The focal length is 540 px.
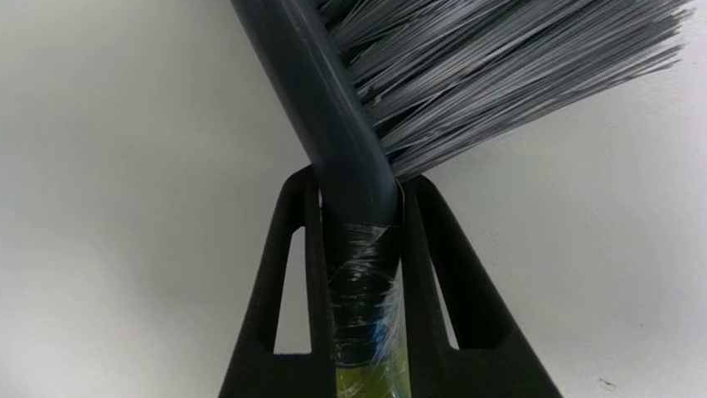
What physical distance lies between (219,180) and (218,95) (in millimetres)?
22

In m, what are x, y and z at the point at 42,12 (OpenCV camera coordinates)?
(-0.084, -0.051, 0.140)

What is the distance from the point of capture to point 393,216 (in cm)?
14.0

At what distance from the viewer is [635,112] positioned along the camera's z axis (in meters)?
0.135

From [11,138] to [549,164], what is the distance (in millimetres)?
144

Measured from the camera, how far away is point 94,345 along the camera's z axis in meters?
0.145

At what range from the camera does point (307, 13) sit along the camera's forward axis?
12.9 cm

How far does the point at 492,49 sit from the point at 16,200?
5.34 inches

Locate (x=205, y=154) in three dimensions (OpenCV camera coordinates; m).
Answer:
(-0.039, -0.012, 0.141)

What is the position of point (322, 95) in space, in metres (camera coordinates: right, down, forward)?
(-0.008, -0.025, 0.131)

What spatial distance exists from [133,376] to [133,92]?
79mm

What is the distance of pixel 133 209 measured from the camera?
142 millimetres

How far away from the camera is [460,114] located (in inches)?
5.67

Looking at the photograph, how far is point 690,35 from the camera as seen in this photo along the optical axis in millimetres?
134

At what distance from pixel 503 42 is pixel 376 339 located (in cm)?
8.4

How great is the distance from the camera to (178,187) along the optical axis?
0.465 feet

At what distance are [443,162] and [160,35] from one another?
82mm

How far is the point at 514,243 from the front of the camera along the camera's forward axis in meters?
0.138
